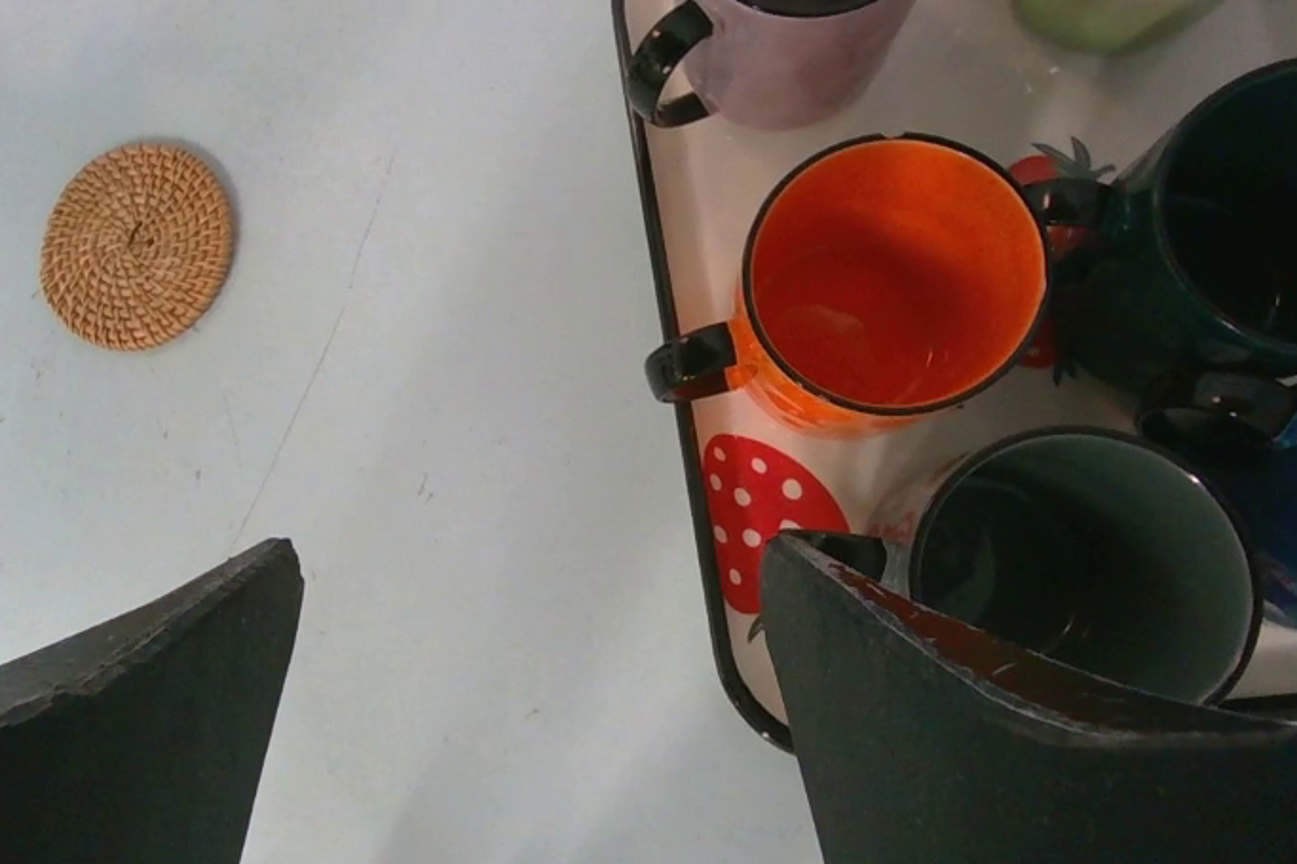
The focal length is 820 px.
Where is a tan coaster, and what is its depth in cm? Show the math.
Position in the image: (141, 223)
Opposite edges: (90, 341), (186, 151)
Apparent size = √((186 - 90)² + (341 - 151)²) = 213 px
Real size ≈ 10.0 cm
Distance from the camera = focal length × real size / apparent size = 820 × 10.0 / 213 = 38.5 cm
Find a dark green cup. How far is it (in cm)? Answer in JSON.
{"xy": [1191, 289], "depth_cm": 22.8}
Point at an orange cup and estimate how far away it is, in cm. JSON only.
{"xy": [895, 257], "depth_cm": 30.6}
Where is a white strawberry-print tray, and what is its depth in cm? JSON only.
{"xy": [978, 86], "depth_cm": 33.0}
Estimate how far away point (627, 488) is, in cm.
33.8
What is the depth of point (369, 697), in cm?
34.7
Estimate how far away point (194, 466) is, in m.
0.370
